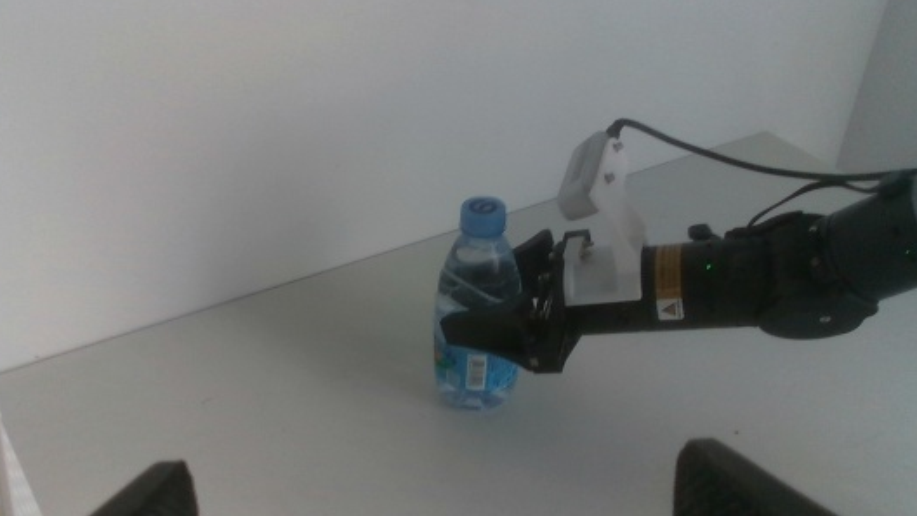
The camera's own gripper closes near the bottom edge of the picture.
The bottle at pixel (478, 280) — left of the gripper or not? Answer yes or no.

no

How far forward, along the gripper's axis, is the bottle at pixel (478, 280) from the tips of the jaws? Roughly is fine.

For the fingertips to be even with the bottle at pixel (478, 280), the arm must advance 0.40 metres.

